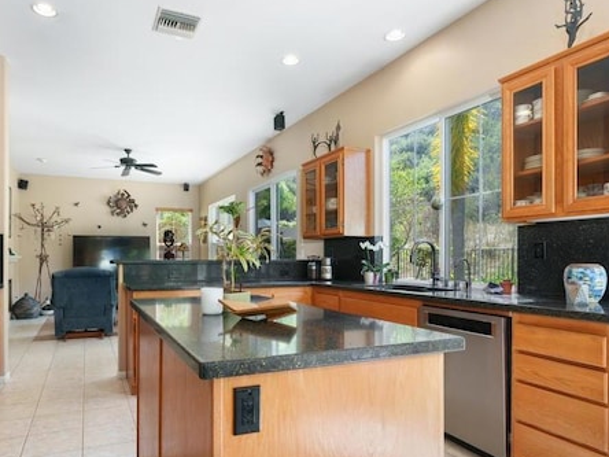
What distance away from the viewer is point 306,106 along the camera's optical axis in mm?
4991

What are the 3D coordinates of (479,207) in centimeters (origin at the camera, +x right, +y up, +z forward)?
(127, 14, 331)

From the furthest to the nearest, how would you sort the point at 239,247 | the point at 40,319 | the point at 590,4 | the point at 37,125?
the point at 40,319, the point at 37,125, the point at 590,4, the point at 239,247

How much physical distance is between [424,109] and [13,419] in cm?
391

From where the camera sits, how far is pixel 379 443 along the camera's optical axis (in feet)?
3.73

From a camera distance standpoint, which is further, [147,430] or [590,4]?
[590,4]

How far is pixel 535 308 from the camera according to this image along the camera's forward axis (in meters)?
2.17

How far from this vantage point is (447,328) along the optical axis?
2.62m

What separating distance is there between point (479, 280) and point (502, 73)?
4.69 feet

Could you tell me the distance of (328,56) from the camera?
3.80 m

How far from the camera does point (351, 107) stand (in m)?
4.51

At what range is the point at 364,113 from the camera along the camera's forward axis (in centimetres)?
433

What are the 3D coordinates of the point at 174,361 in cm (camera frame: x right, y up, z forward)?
(-42, -43, 129)

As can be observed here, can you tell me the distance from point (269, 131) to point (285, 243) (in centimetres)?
158

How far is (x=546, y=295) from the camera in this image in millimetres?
2668

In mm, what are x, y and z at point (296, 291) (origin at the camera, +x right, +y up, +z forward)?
(-89, -618, 4098)

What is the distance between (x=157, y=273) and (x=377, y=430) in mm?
3267

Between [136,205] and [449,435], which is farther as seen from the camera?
[136,205]

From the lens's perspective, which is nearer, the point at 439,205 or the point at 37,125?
the point at 439,205

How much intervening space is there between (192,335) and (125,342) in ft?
9.58

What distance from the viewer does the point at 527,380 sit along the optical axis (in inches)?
87.1

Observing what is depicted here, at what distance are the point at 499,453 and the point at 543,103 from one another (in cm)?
189

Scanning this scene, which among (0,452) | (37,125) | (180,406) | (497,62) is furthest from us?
(37,125)
